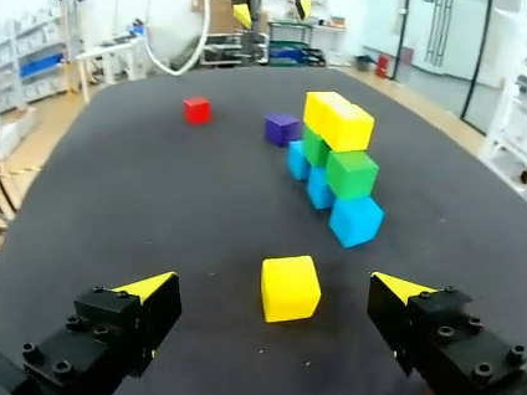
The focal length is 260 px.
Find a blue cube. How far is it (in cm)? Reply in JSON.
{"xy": [357, 217], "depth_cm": 19.2}
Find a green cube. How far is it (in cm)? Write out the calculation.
Position in the image: (352, 172)
Endpoints: (327, 175), (375, 175)
Span in the image = 375 - 327 = 48 px
Actual span ≈ 3.8 cm
Distance = focal length * actual span / span in the image = 260 * 3.8 / 48 = 20.6 cm
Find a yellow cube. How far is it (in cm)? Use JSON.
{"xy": [291, 287], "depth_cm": 13.8}
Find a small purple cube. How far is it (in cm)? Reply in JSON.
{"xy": [282, 128], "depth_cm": 31.0}
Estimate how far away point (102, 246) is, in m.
0.176
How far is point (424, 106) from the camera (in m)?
3.178
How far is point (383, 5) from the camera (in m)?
3.841
